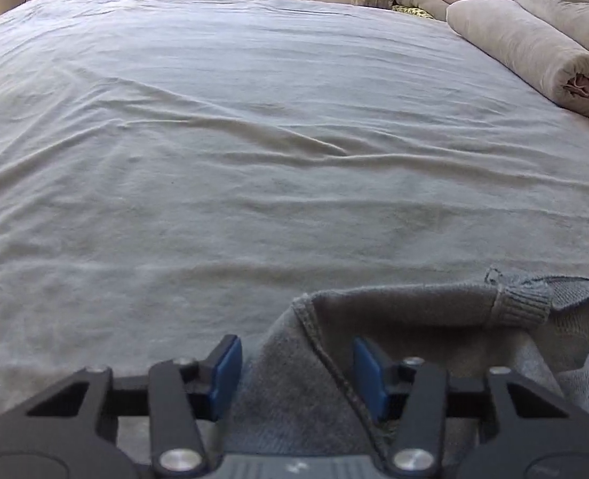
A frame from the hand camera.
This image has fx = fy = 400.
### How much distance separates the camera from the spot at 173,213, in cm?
24.2 cm.

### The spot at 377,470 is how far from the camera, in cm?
5.9 cm.

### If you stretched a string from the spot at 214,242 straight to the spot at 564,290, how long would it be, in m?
0.212 m.

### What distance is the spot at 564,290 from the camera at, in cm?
19.9 cm.

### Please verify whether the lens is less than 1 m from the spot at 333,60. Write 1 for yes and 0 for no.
1

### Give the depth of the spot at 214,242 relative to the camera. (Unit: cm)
22.5 cm.

